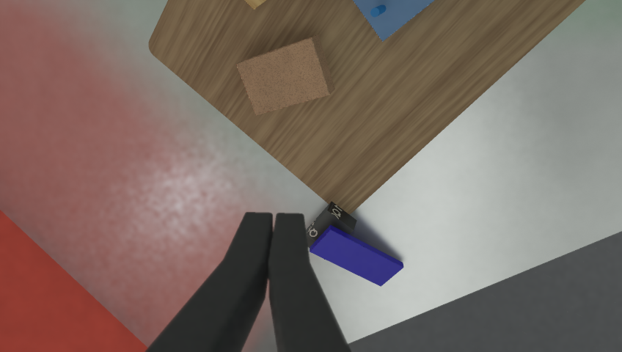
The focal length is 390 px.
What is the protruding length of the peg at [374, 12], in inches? 2.0
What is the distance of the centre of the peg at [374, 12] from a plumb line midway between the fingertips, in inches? 2.0
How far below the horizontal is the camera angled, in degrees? 59
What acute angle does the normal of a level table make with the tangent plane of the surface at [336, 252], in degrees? 74
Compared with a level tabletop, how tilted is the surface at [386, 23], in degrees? 0
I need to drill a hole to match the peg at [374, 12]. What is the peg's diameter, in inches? 0.3
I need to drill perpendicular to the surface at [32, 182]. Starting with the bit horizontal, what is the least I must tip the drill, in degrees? 90
